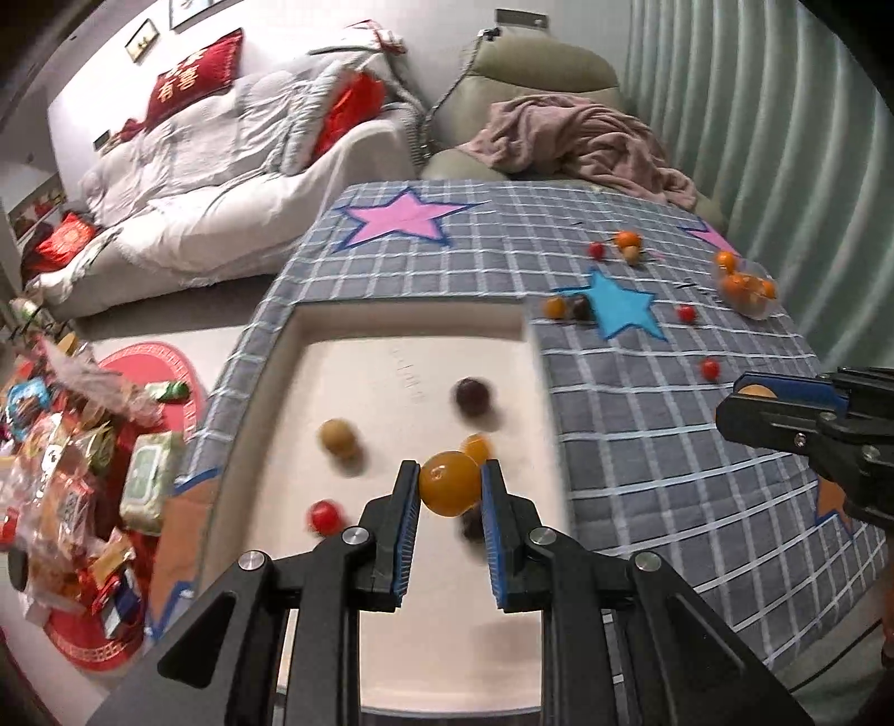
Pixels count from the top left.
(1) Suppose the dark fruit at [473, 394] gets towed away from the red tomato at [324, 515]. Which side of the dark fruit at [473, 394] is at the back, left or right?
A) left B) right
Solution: A) left
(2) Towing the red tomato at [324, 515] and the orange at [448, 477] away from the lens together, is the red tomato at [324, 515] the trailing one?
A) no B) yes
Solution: A) no
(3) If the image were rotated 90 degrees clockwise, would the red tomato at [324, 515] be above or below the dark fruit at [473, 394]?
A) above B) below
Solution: A) above
